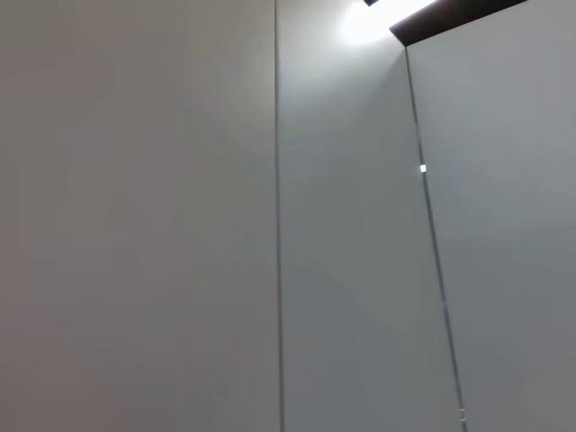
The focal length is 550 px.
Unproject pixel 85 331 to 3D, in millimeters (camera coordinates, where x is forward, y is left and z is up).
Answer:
(370, 132, -76)

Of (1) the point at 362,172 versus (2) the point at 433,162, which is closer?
(1) the point at 362,172

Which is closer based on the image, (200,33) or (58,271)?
(58,271)

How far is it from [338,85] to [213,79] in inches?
11.06

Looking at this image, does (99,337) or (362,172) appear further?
(362,172)

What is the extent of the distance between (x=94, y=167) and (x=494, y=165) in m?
0.684

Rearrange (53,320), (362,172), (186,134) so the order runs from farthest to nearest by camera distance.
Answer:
(362,172), (186,134), (53,320)

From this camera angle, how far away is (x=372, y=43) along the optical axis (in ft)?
3.016

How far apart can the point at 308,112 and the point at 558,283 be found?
43.5 cm

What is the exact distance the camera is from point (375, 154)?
0.818 metres

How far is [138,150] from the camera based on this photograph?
43.6 centimetres

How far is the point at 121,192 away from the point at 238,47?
24.5 cm

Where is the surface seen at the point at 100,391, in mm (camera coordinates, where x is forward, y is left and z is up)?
(370, 121, -116)

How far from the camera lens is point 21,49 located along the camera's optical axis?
0.379 meters

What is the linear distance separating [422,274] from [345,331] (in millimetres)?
272

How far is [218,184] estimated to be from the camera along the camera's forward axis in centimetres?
50.3

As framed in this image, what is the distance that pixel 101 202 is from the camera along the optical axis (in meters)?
0.400

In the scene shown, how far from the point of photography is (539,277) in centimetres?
80.0

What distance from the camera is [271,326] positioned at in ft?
1.696

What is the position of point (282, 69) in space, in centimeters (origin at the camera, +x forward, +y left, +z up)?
(64.9, 0.0, 17.6)

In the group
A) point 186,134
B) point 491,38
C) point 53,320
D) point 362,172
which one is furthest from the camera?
point 491,38

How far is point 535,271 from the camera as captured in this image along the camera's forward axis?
2.645ft

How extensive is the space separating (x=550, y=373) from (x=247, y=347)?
0.496 metres
